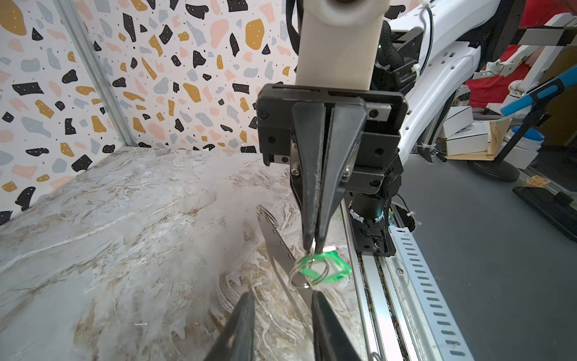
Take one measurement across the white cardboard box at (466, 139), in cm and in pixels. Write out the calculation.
Actual span ≈ 7.2 cm
Opposite edges: (465, 127), (468, 152)
Apparent span = √((468 − 465)² + (152 − 127)²) = 25 px
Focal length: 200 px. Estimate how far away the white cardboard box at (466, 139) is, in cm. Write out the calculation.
Depth = focal length × actual span / apparent span = 200 × 7.2 / 25 = 57.6 cm
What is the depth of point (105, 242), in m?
0.388
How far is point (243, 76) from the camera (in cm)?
60.9
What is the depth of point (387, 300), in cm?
31.2
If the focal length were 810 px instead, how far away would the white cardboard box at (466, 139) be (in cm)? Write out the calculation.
Depth = focal length × actual span / apparent span = 810 × 7.2 / 25 = 233.3 cm
